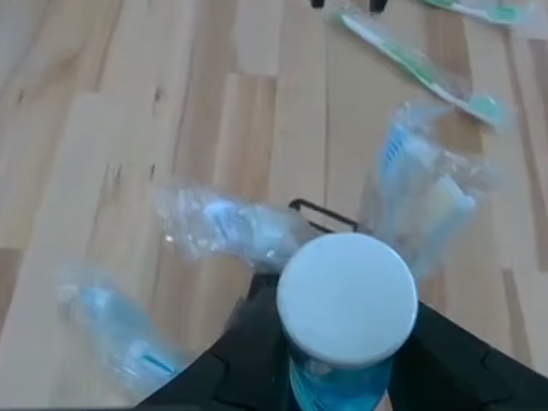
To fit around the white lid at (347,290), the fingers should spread 2 cm.
